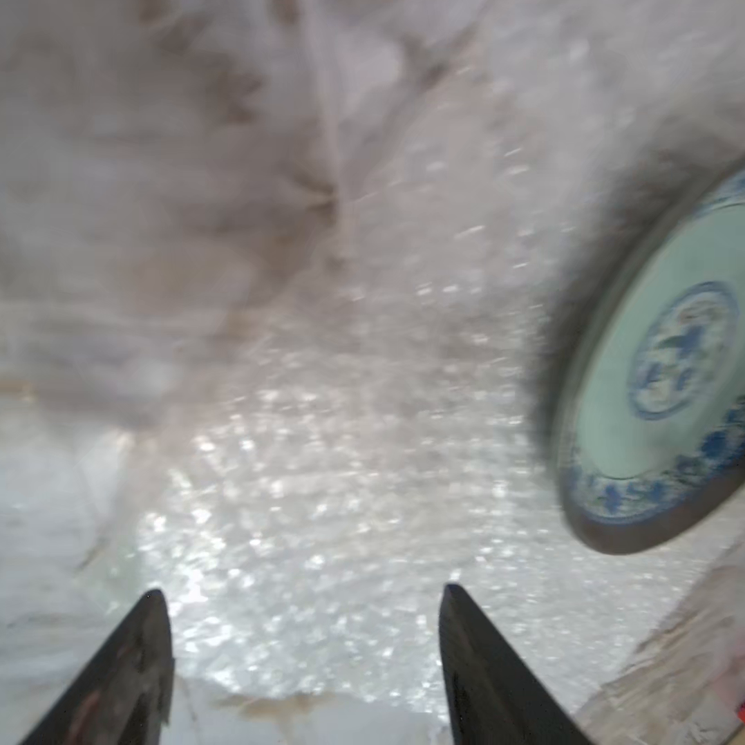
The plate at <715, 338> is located 19.8 cm from the end effector's fingertips.
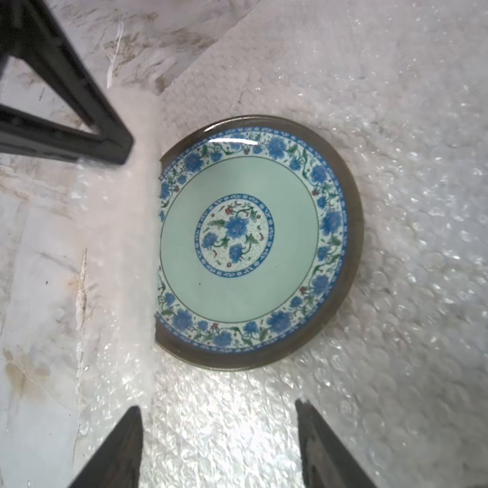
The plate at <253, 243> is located 11.1 cm from the end effector's fingertips.
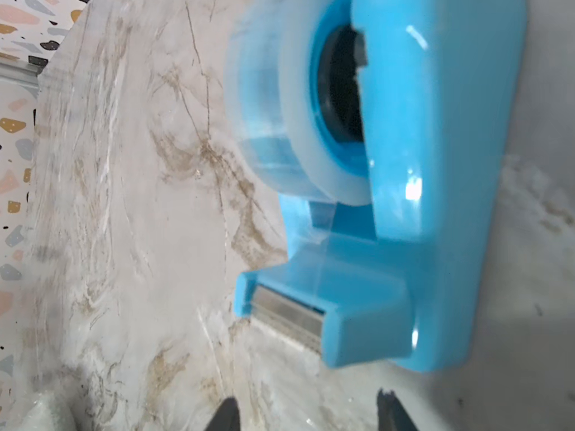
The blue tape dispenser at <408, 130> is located 7.0 cm from the end effector's fingertips.
